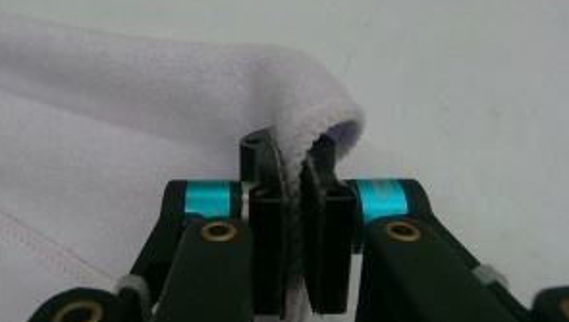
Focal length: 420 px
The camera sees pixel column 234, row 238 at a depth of 3 inches.
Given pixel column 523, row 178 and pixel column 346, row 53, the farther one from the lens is pixel column 346, row 53.
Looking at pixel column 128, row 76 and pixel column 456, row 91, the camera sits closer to pixel column 128, row 76.
